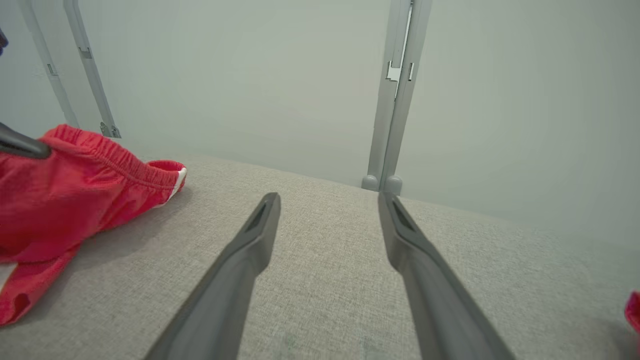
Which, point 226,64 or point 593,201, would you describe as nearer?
point 593,201

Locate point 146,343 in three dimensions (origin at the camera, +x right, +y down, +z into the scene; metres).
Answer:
(-0.100, 0.095, 0.137)

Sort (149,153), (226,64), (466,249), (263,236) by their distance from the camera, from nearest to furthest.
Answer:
(263,236), (466,249), (149,153), (226,64)

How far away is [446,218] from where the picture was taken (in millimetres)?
249

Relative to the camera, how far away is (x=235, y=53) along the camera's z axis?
23.32 inches

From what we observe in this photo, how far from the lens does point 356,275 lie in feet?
0.593

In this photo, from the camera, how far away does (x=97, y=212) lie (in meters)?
0.184

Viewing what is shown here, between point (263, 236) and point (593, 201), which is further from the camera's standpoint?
point (593, 201)

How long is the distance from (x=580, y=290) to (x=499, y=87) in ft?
1.288

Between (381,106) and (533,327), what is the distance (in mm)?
455

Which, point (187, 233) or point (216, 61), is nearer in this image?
point (187, 233)

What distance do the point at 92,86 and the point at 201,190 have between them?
2.921 feet

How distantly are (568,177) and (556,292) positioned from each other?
1.408 feet

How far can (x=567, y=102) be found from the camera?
0.412 meters

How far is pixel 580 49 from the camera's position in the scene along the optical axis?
0.376 meters

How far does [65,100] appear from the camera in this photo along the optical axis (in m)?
0.760

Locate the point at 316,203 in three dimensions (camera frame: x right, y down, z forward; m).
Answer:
(-0.004, 0.027, 0.265)

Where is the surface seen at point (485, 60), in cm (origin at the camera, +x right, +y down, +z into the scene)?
(29.5, -21.0, 43.3)

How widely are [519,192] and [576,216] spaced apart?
11.7 centimetres

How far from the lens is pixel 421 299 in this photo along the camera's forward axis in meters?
0.066

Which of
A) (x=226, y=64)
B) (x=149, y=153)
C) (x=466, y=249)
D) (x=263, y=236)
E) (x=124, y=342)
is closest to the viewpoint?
(x=263, y=236)

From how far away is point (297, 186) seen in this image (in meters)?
0.300

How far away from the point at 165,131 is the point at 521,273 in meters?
0.921
